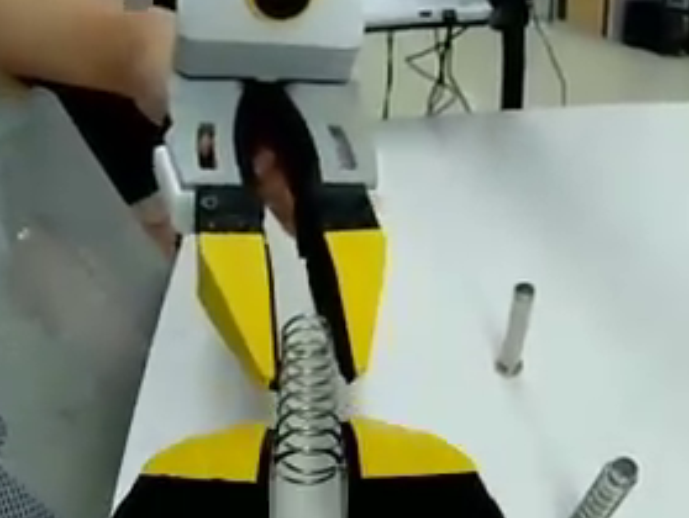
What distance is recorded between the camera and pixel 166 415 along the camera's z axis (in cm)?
27.5

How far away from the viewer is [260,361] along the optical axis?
14.7cm

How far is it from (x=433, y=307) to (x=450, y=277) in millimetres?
36

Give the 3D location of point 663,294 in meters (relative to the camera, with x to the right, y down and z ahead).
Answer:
(0.234, 0.033, 0.334)

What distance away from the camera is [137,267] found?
1.191ft

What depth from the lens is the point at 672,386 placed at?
0.265 meters

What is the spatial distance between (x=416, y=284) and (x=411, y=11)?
0.304m

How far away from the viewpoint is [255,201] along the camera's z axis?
0.175 meters

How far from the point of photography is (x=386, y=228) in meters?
0.432

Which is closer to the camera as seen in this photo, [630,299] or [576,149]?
[630,299]

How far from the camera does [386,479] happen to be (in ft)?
0.289

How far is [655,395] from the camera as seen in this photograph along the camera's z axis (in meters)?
0.262

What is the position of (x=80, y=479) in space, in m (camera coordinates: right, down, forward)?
(-0.139, 0.126, 0.242)

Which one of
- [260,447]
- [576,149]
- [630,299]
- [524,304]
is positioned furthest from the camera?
[576,149]

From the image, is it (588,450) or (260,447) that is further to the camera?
(588,450)

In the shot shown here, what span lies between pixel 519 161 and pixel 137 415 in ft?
1.433

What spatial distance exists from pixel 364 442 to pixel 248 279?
72 mm

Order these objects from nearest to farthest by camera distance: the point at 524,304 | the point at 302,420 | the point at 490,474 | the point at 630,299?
the point at 302,420 < the point at 490,474 < the point at 524,304 < the point at 630,299

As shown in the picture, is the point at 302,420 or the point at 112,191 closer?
the point at 302,420

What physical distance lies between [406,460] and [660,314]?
305mm

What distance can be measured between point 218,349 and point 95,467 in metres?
0.109

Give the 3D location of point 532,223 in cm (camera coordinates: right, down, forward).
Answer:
(16.0, -2.7, 42.7)

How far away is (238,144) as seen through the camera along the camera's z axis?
0.192 metres
